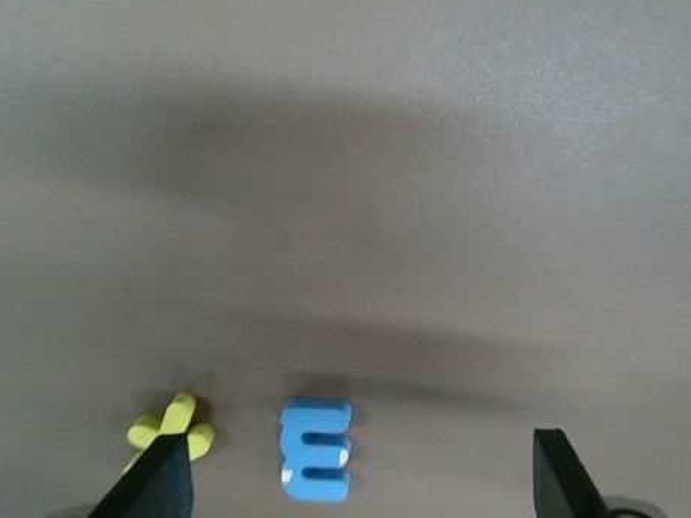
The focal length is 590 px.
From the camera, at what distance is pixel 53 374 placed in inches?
8.82

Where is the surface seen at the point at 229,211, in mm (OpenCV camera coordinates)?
(-39, -16, 202)

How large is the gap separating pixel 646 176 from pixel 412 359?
10.1cm

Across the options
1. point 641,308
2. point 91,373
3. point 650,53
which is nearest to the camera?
point 650,53

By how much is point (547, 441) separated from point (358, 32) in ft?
0.431

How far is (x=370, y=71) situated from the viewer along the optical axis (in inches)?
7.29

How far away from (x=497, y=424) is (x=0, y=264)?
0.605 ft

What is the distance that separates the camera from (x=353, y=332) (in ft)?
0.682

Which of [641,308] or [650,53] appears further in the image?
[641,308]

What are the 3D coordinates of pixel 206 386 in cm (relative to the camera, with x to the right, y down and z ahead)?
(-4.9, 4.6, 21.9)

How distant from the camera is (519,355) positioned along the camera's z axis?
203mm

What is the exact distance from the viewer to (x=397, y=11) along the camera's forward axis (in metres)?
0.180

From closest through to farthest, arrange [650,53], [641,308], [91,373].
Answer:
[650,53]
[641,308]
[91,373]

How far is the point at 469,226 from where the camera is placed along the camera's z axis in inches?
7.64

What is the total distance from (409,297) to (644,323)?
82 millimetres

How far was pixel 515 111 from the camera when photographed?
183 millimetres

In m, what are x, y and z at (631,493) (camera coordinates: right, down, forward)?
(0.106, 0.087, 0.212)

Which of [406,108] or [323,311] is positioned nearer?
[406,108]

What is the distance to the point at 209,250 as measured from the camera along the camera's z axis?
0.206 metres

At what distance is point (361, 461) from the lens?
0.722 feet

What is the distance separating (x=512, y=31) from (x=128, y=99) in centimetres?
12.6

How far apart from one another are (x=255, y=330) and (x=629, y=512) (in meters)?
0.138
